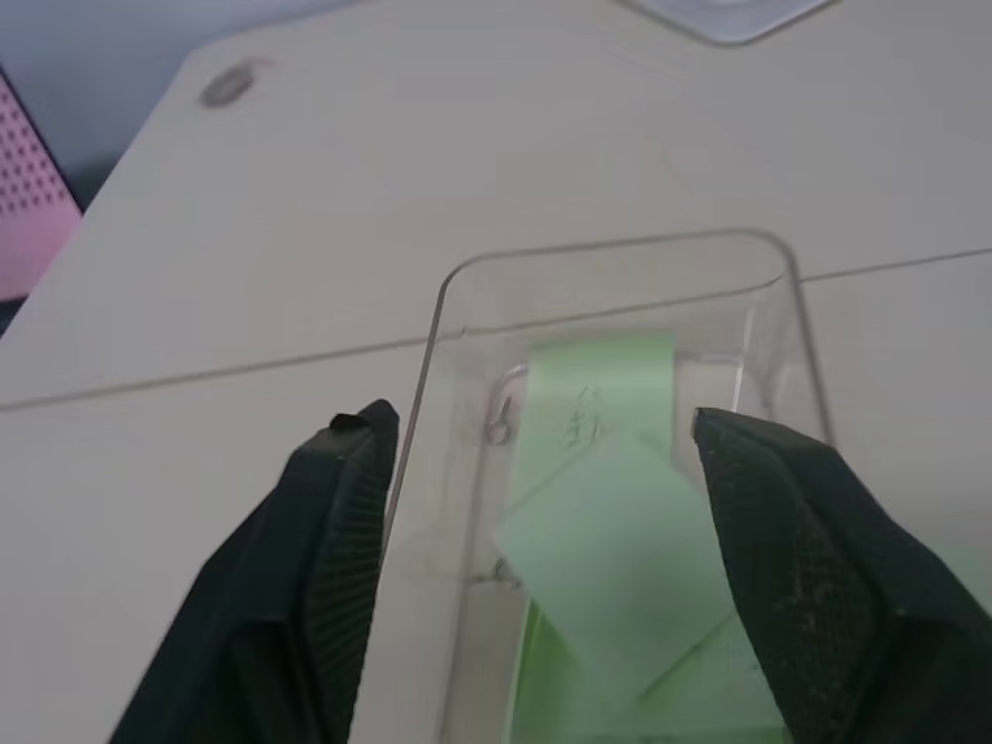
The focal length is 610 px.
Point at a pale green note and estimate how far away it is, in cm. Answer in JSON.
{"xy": [597, 386], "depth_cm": 20.8}
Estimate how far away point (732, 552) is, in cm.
9.1
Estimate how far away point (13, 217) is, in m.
0.575
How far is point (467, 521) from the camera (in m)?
0.200
